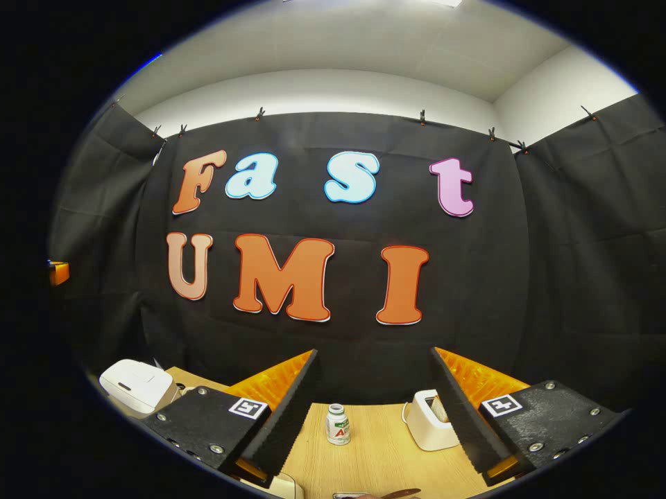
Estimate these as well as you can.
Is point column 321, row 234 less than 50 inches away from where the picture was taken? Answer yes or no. yes
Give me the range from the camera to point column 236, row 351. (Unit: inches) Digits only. 29.9
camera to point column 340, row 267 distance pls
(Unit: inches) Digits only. 29.1
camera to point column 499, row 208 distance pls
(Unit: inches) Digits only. 28.4
